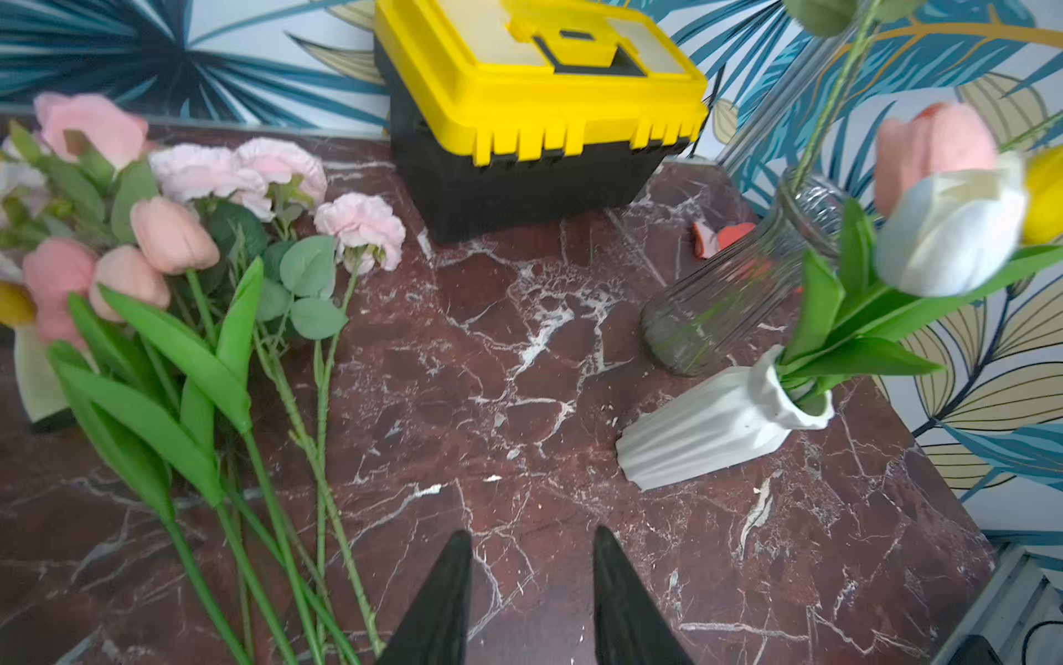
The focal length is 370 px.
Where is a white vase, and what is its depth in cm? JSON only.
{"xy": [732, 419], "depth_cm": 25.3}
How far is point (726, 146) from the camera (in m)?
0.79
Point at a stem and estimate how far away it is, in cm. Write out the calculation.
Position in the image: (190, 273)
Edges: (190, 269), (215, 345)
Size in the image = sqrt((215 - 190)**2 + (345 - 269)**2) = 80 px
True size ~ 5.1 cm
Distance = focal length * true size / size in the image = 370 * 5.1 / 80 = 23.6 cm
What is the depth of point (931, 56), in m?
0.54
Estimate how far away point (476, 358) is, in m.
0.37
